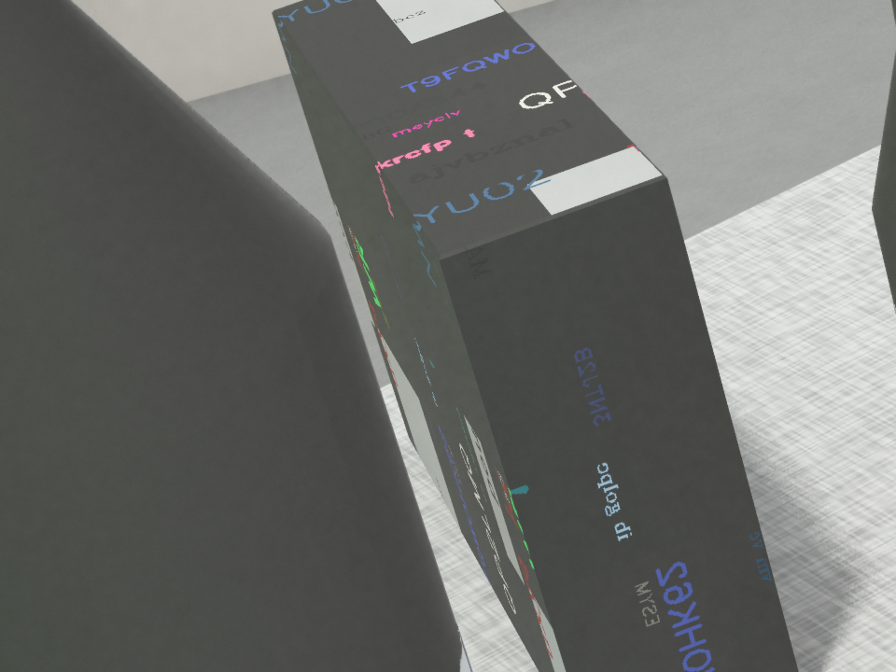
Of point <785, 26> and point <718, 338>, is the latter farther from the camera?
no
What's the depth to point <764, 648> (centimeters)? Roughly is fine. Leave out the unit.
71
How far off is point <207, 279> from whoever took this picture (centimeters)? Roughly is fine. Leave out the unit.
43
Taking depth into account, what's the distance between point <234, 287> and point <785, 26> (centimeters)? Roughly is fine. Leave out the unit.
302
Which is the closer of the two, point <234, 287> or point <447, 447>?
point <234, 287>
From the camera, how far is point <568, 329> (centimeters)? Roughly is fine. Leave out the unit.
67
